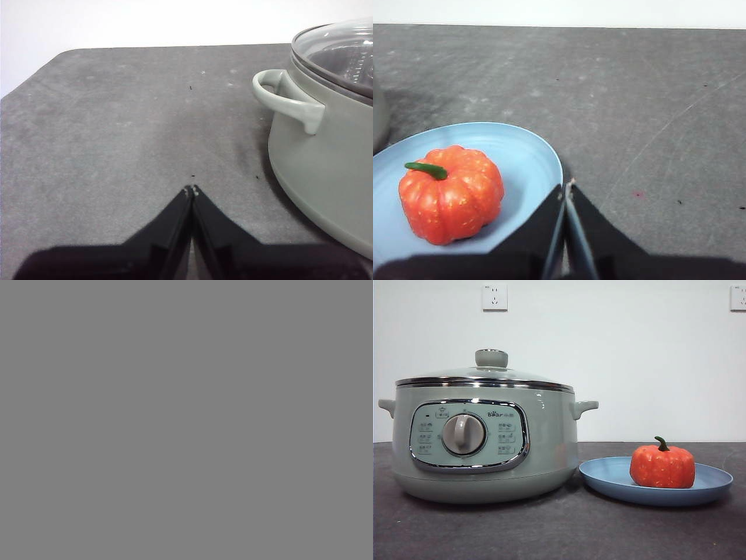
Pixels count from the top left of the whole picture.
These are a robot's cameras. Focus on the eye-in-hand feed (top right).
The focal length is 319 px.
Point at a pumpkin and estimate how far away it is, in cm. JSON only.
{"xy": [449, 194], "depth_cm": 23.5}
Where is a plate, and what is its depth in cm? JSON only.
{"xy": [525, 157], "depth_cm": 34.1}
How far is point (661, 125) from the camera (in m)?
0.39
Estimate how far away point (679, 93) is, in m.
0.46
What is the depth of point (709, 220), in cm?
27.2
